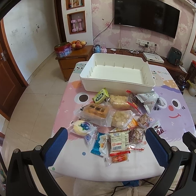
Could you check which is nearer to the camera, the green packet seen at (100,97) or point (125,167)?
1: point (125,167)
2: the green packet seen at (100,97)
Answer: 1
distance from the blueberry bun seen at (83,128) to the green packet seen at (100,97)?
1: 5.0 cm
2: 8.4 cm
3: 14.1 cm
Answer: 3
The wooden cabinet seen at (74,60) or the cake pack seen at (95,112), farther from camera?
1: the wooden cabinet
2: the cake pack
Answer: 1
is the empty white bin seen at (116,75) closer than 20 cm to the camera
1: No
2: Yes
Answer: 1
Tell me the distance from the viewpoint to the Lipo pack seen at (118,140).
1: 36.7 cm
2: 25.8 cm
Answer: 2
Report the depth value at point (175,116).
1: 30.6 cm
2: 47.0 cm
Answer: 1
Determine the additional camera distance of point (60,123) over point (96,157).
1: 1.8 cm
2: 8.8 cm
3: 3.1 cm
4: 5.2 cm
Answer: 2
